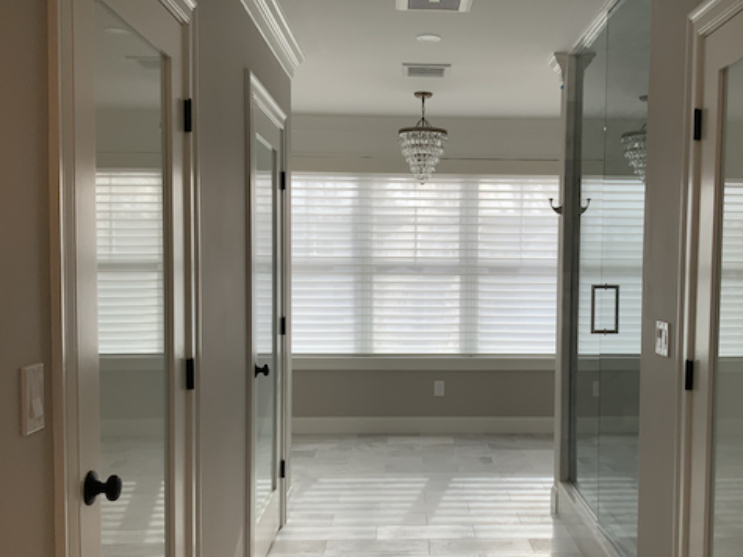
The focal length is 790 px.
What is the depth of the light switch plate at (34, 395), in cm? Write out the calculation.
Endpoints: (31, 364), (33, 433)
True span ≈ 12.0 cm
Span in pixels = √((33 − 31)² + (433 − 364)²) = 69 px
Depth = focal length × true span ÷ span in pixels = 790 × 12.0 ÷ 69 = 137.4 cm
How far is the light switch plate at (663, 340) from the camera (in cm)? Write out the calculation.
Endpoints: (662, 320), (661, 356)
True span ≈ 12.1 cm
Span in pixels = √((662 − 661)² + (356 − 320)²) = 36 px
Depth = focal length × true span ÷ span in pixels = 790 × 12.1 ÷ 36 = 265.5 cm
